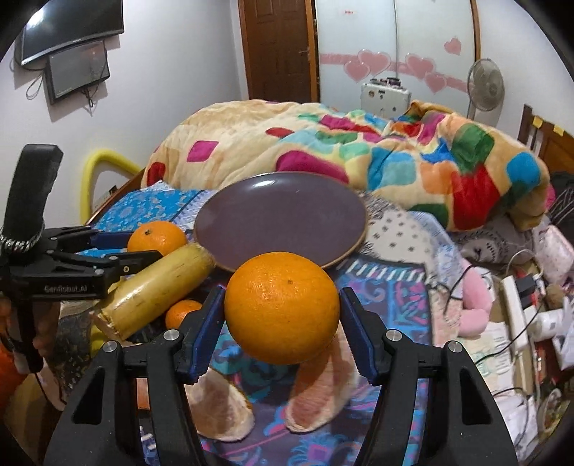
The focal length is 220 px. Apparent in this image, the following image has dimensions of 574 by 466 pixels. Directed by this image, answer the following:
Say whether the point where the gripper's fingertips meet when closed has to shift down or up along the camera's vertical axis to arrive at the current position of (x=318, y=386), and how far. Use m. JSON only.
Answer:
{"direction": "down", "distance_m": 0.055}

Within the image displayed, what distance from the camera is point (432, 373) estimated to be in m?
0.056

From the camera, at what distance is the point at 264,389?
12.6 centimetres

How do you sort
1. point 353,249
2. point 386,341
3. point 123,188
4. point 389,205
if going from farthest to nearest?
point 123,188, point 389,205, point 353,249, point 386,341

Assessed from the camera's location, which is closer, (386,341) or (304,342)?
(386,341)

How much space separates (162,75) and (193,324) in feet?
6.130

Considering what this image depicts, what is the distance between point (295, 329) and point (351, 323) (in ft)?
0.081

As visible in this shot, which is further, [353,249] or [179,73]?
[179,73]

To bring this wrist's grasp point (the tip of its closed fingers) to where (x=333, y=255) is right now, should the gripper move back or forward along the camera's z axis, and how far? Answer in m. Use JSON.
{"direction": "forward", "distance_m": 0.059}

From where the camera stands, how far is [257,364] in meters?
0.141

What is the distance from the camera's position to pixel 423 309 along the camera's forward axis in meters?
0.154

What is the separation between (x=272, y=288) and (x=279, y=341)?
24 mm

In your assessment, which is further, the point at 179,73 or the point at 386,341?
the point at 179,73

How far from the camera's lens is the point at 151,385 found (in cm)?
4.6

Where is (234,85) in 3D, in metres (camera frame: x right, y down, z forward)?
(-0.545, -1.808, 2.151)

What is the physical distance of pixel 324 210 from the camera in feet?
0.848

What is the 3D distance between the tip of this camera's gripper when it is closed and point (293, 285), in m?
0.032

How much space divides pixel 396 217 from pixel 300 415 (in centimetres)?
23.0

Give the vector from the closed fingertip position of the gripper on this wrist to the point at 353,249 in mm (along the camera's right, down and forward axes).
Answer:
(63, -26, 59)

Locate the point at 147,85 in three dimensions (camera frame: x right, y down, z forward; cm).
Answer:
(-93.7, -107.2, 107.6)

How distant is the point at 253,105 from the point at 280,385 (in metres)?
0.979

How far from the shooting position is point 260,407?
11.6 centimetres

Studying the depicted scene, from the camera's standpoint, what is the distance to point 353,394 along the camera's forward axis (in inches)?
4.58

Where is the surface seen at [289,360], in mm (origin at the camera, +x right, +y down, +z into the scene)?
(4, 58, 93)

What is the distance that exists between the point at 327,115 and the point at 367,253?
32.16 inches

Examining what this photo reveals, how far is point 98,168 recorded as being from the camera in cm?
91.9

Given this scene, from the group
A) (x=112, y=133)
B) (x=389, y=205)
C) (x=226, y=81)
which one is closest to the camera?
(x=389, y=205)
